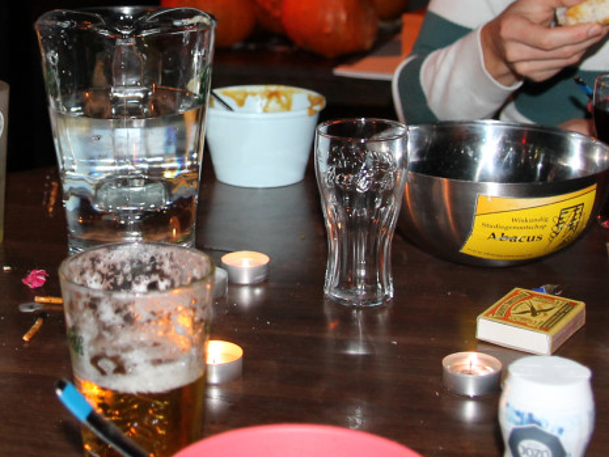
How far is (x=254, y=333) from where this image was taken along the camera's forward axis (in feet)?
3.70

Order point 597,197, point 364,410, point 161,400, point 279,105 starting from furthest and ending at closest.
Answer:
point 279,105 → point 597,197 → point 364,410 → point 161,400

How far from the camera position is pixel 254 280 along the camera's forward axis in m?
1.25

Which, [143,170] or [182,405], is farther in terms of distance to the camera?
[143,170]

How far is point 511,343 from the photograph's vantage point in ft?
3.65

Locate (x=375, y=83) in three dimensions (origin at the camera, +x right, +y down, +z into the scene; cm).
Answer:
(19, -40, 299)

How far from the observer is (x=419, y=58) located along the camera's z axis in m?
2.14

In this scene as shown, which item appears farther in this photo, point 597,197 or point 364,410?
point 597,197

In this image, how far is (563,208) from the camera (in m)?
1.25

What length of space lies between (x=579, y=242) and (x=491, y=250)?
0.73 feet

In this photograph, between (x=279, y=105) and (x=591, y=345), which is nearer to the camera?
(x=591, y=345)

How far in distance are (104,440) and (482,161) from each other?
87 cm

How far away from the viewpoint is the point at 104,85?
4.42 ft

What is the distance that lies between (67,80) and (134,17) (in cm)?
13

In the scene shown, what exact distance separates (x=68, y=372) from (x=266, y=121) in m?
0.63

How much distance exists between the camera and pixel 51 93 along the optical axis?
1345 millimetres

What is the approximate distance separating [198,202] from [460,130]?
0.38m

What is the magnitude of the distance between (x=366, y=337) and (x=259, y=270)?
0.18 m

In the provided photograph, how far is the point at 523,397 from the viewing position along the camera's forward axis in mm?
810

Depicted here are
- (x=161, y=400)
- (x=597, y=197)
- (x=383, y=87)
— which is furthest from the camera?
(x=383, y=87)

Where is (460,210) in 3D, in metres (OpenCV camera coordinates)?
(0.17, -0.02, 1.25)

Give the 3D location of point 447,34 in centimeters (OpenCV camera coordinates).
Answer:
(28, -39, 218)

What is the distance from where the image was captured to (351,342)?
1.12 meters
